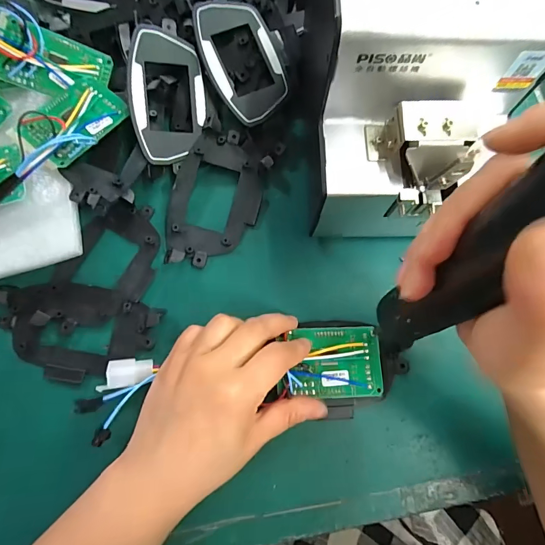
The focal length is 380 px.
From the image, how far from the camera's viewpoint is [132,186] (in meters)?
0.31

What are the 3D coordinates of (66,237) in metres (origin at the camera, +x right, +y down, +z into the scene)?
(-0.150, -0.026, 0.276)

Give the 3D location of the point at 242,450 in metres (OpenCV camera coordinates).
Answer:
(-0.018, 0.109, 0.231)

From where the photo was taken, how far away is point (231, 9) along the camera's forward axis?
0.31m

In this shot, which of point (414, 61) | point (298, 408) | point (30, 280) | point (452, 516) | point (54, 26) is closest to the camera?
point (414, 61)

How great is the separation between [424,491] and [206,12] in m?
0.40

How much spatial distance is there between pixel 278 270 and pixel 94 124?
184mm

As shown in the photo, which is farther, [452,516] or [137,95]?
[452,516]

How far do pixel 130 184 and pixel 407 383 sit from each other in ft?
0.86

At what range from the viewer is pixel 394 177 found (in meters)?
0.24

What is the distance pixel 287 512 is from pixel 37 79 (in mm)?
376

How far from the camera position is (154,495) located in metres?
0.22

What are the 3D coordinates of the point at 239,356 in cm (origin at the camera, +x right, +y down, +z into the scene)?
(-2.0, 5.2, 23.4)

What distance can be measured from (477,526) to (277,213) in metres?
0.39

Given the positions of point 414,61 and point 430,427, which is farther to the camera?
point 430,427

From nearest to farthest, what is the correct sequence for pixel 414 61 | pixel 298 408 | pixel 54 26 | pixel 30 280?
pixel 414 61
pixel 298 408
pixel 30 280
pixel 54 26

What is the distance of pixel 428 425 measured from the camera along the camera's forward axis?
0.28 metres

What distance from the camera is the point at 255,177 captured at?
12.55 inches

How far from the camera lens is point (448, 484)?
0.865 feet

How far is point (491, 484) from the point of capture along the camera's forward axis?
0.27 meters

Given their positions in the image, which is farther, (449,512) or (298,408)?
(449,512)

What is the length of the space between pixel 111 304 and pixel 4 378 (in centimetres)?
9.1

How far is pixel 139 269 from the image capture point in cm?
29.9
